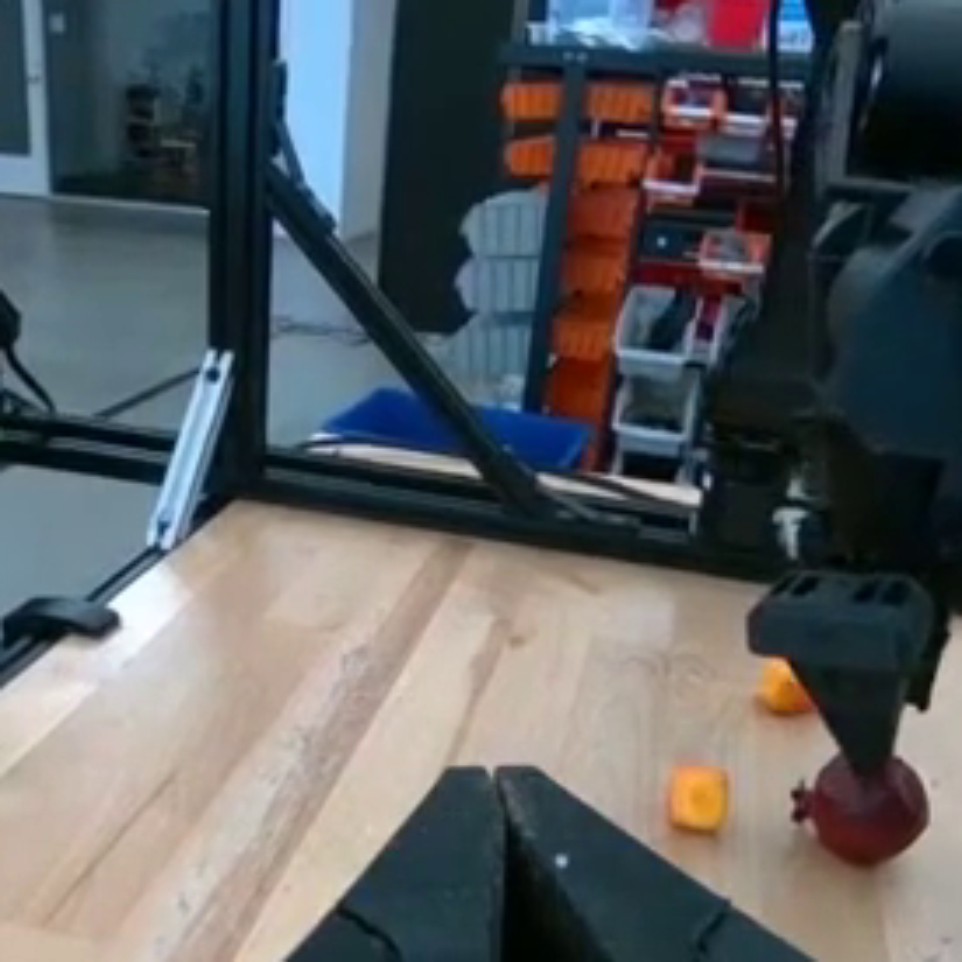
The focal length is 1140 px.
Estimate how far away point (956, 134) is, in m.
0.356
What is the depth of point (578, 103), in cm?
263.8
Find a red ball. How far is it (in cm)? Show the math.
Pixel: (865, 809)
Endpoints: (825, 766), (907, 847)
Span in the image = sqrt((907 - 825)^2 + (847 - 766)^2) = 115 px
Physical span ≈ 4.6 cm
Depth = focal length * physical span / span in the image = 1140 * 4.6 / 115 = 45.6 cm
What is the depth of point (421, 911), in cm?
7.4
